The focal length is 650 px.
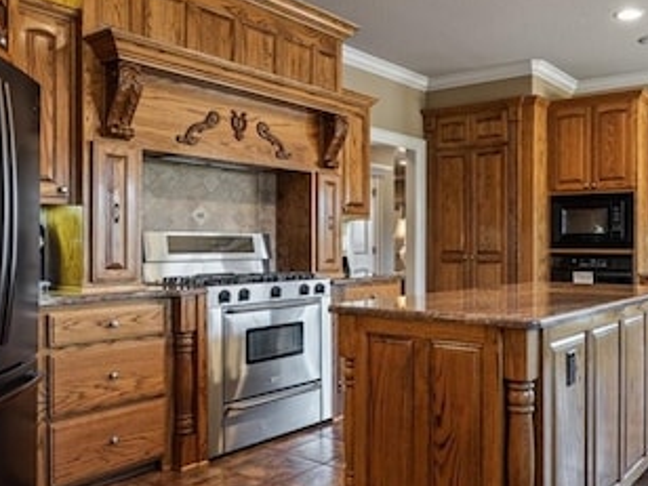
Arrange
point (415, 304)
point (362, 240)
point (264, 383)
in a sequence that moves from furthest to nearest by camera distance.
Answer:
point (362, 240), point (264, 383), point (415, 304)

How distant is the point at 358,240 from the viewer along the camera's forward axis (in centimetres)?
714

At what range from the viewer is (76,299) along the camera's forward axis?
3.00 m

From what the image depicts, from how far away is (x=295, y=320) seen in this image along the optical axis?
385 centimetres

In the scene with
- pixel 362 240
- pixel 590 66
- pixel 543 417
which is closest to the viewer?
pixel 543 417

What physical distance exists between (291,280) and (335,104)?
1.24 meters

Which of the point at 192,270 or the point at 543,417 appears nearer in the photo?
the point at 543,417

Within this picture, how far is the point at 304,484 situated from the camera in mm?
3056

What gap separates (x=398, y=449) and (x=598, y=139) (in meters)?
3.78

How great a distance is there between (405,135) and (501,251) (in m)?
1.35

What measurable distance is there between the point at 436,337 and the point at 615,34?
11.4 feet

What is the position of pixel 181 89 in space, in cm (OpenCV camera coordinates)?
(-74, -83, 372)

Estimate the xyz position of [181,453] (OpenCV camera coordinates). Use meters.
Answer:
(-0.67, 1.04, 3.36)

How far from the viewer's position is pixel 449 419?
207 centimetres

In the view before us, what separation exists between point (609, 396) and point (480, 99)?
3.76 metres

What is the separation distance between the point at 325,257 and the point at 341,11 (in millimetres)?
1639

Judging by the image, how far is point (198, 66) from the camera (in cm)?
355

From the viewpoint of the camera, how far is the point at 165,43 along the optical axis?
341 cm

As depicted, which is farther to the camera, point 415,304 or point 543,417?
point 415,304

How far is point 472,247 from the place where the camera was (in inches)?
218

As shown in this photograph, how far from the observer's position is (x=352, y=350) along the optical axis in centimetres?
237

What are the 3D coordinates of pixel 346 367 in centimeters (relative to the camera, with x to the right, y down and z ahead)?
(9, 45, 238)

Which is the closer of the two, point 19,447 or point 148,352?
point 19,447
